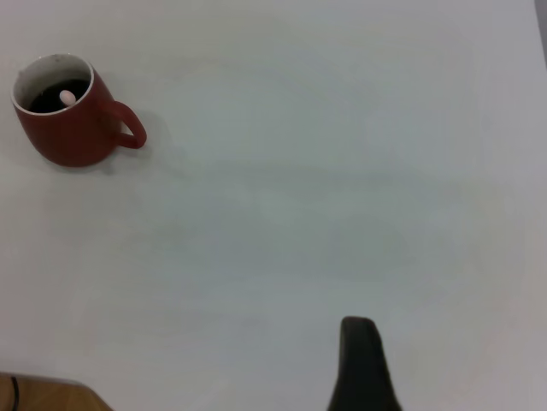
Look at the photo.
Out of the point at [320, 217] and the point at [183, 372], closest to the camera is the point at [183, 372].
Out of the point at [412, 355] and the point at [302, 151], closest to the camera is the point at [412, 355].
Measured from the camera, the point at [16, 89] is five hundred nineteen millimetres away.
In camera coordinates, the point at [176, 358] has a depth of four hundred sixty-six millimetres.
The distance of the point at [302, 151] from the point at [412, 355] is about two hundred forty-four millimetres.
